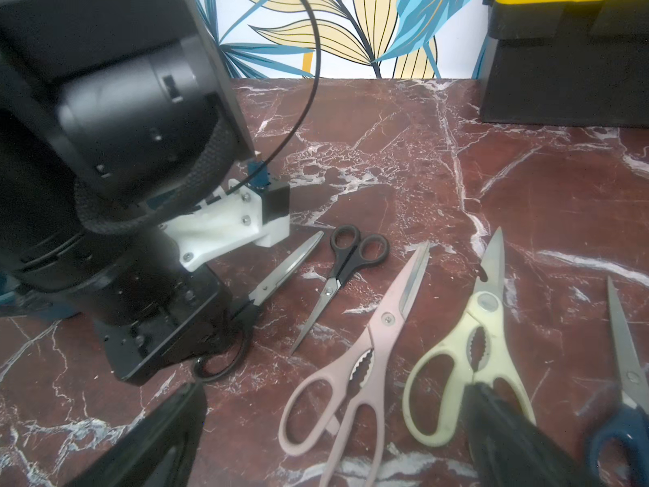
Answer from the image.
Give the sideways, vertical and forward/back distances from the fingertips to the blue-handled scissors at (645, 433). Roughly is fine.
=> Right 19 centimetres / down 9 centimetres / forward 4 centimetres.
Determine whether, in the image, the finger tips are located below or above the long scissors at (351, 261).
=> Below.
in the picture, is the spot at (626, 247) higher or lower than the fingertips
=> Higher.
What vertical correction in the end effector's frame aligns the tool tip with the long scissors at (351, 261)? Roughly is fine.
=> Down 5 centimetres.
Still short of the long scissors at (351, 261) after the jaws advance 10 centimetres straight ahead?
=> Yes.
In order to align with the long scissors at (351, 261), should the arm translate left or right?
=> Right.
